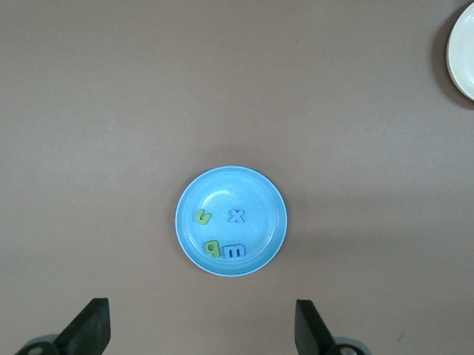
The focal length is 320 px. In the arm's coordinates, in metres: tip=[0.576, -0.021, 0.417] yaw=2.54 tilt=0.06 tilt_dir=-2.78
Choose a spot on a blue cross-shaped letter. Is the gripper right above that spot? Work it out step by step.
Blue cross-shaped letter: at (237, 214)
Where the gripper would land: (209, 223)
Gap right in the picture: about 0.051 m
Gap up in the picture: about 0.016 m
Picture right, in the arm's axes = (cos(yaw), sin(yaw)) = (cos(2.54), sin(2.54)) = (-0.824, 0.566)
Picture up, in the arm's axes = (-sin(yaw), cos(yaw)) = (-0.566, -0.824)
Move = gap right * picture right + gap up * picture up = 0.051 * (-0.824, 0.566) + 0.016 * (-0.566, -0.824) = (-0.051, 0.016) m
Goal = tip + move = (0.576, -0.021) + (-0.051, 0.016) = (0.525, -0.005) m
Length of the move = sqrt((-0.051)^2 + 0.016^2) = 0.053 m
Lined up (within 0.02 m)? 0.053 >= 0.02, so no
